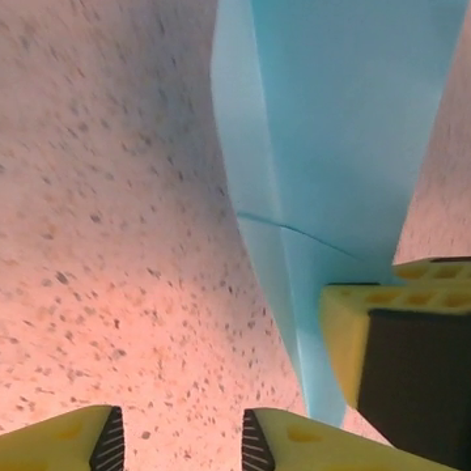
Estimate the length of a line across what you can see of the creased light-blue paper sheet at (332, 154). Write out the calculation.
True span: about 6.2 cm
Edge pixels: (218, 122), (415, 179)
Apparent span = sqrt((415 - 218)^2 + (179 - 122)^2) = 205 px
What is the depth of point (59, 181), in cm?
19.0
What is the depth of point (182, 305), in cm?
22.0
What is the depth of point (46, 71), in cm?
18.8
